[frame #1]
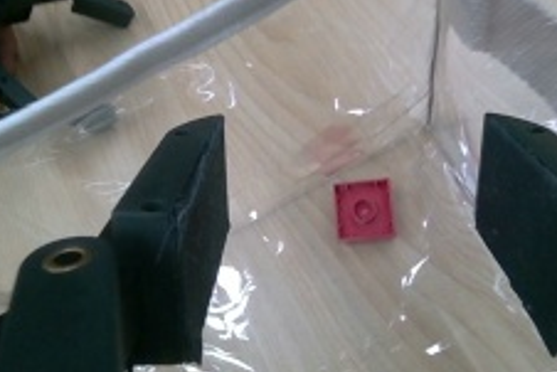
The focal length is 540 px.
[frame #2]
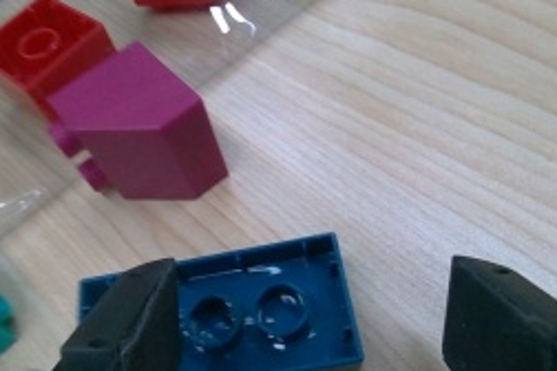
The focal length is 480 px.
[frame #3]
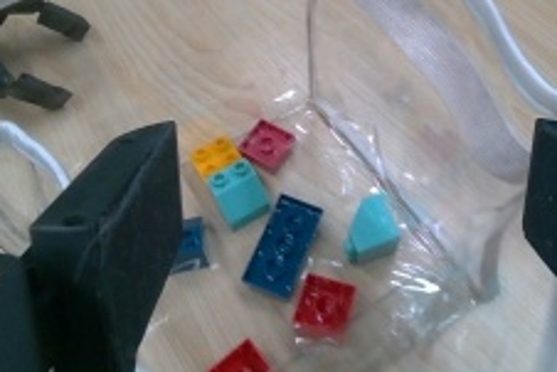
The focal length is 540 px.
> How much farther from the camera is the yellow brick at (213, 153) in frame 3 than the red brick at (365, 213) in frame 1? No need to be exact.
92 mm
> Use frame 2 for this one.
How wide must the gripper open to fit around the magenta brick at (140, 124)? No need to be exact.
43 mm
